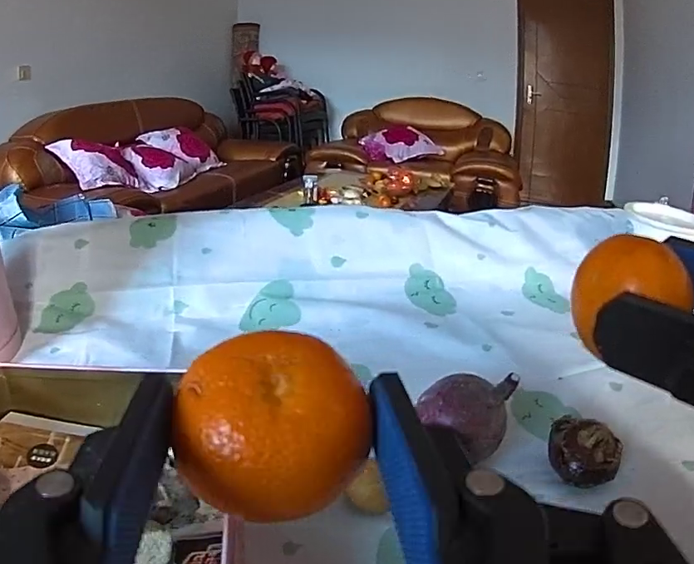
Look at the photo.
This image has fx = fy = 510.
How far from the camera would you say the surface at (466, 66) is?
approximately 400.5 centimetres

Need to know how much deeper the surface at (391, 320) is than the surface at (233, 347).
approximately 29.4 centimetres

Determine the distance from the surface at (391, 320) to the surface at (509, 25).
approximately 426.7 centimetres

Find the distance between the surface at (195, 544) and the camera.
approximately 19.4 centimetres

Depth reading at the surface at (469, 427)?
approximately 23.6 centimetres

